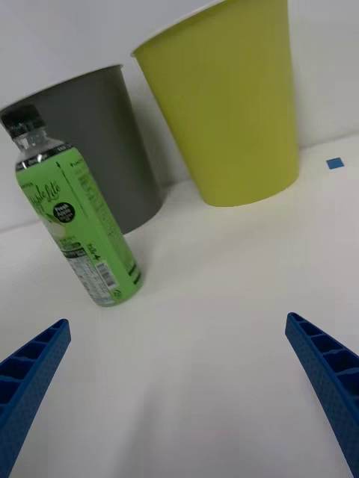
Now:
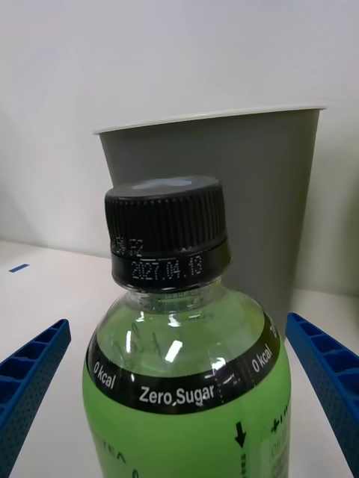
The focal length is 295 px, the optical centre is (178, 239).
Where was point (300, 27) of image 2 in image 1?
[100, 13]
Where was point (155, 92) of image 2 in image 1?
[26, 80]
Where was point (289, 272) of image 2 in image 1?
[141, 165]
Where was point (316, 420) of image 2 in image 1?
[170, 230]
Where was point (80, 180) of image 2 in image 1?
out of view
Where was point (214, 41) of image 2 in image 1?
[51, 33]
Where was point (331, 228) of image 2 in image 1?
[173, 137]
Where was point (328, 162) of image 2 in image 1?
[152, 95]
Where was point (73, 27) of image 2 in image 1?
out of view
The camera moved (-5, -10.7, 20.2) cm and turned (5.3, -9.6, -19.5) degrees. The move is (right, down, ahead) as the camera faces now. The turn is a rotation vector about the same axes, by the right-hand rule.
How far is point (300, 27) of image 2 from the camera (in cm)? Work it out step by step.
In image 1: (100, 13)
Lens distortion: too large to triangulate
Depth by eye ≈ 29.8 cm
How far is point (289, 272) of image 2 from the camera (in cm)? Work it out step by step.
In image 1: (141, 165)
Lens distortion: small
Corrected for the turn = (141, 165) rotated by (-5.3, 9.6, 19.5) degrees = (212, 193)
Parallax in y = 193 − 272 = -79 px
Pixels from centre = 193 − 239 = -46 px
Depth = (focal length × move down − pixels from centre × move ahead) / parallax = (295 × (-10.7) − (-46) × 20.2) / (-79) = (-3156.5 − (-929.2)) / (-79) = -2227.3 / (-79) = 28.2 cm
